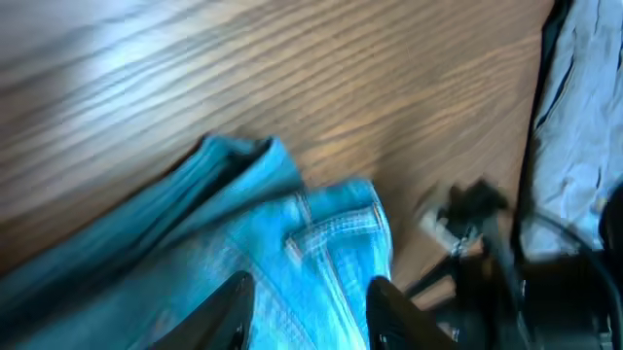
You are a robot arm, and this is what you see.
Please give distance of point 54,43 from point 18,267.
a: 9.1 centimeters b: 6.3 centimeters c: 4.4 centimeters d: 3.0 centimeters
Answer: a
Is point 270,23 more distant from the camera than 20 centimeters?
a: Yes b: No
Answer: b
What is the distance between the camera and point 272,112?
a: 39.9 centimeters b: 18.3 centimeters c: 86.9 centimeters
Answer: b
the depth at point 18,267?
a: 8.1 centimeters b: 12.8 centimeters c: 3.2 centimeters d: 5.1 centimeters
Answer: b
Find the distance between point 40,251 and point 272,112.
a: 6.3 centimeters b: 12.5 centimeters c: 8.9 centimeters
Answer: b
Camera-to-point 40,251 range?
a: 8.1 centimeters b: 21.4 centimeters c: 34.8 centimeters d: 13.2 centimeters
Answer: d
